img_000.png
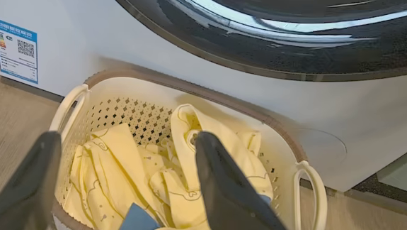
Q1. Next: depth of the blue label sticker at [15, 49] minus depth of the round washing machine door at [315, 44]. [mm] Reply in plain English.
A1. Behind the round washing machine door at [315, 44], at a greater camera distance, sits the blue label sticker at [15, 49], by 105 millimetres.

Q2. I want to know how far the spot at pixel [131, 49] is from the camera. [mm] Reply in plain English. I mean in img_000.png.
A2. Judging by eye, the spot at pixel [131, 49] is 437 millimetres from the camera.

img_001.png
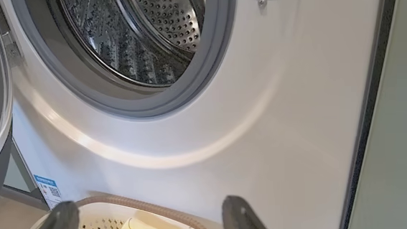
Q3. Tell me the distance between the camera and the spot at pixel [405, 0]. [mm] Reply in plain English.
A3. The distance between the lens and the spot at pixel [405, 0] is 306 millimetres.

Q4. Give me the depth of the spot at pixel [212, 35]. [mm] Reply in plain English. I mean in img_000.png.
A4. The spot at pixel [212, 35] appears at a camera distance of 366 millimetres.

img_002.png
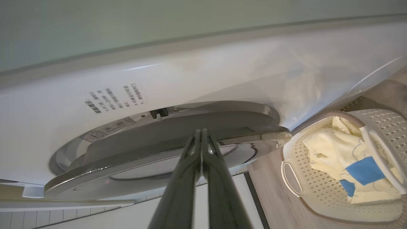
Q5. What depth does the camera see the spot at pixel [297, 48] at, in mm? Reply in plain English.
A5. The depth of the spot at pixel [297, 48] is 125 millimetres.

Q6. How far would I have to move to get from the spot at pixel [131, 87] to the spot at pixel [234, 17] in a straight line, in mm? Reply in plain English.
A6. The Euclidean distance from the spot at pixel [131, 87] to the spot at pixel [234, 17] measures 83 millimetres.

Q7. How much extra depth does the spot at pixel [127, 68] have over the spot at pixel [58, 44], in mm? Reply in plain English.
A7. Subtracting the depth of the spot at pixel [58, 44] from that of the spot at pixel [127, 68] gives 22 millimetres.

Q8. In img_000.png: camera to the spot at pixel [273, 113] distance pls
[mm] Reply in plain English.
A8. From where the picture was taken, the spot at pixel [273, 113] is about 496 millimetres away.

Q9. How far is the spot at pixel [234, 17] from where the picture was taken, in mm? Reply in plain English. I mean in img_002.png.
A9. The spot at pixel [234, 17] lies at roughly 87 millimetres from the camera.

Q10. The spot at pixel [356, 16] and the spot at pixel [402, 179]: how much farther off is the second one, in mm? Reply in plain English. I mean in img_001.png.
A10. Seen from the camera, the spot at pixel [402, 179] lies further off than the spot at pixel [356, 16] by about 59 millimetres.

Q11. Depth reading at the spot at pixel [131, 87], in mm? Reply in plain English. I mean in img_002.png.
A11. The camera depth at the spot at pixel [131, 87] is 113 millimetres.

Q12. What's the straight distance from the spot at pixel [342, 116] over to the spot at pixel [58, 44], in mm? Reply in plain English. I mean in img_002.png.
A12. A straight line from the spot at pixel [342, 116] to the spot at pixel [58, 44] would be 407 millimetres long.

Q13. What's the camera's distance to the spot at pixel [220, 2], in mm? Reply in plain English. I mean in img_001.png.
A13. Looking through the camera, the spot at pixel [220, 2] is about 377 millimetres away.

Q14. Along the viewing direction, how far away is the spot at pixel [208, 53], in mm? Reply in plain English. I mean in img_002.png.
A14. The camera is separated from the spot at pixel [208, 53] by 102 millimetres.

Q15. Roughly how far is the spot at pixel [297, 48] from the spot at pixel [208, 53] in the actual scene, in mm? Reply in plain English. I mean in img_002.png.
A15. The direct distance between the spot at pixel [297, 48] and the spot at pixel [208, 53] works out to 78 millimetres.

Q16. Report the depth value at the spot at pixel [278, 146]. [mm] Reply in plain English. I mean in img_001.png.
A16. The spot at pixel [278, 146] appears at a camera distance of 420 millimetres.

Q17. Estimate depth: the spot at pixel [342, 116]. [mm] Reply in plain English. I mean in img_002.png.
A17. Looking through the camera, the spot at pixel [342, 116] is about 290 millimetres away.

